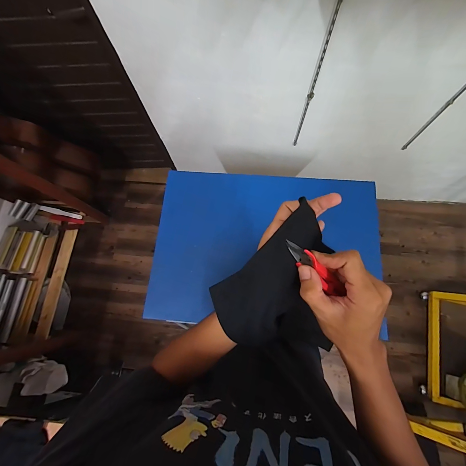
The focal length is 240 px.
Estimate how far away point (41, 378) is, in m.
1.093
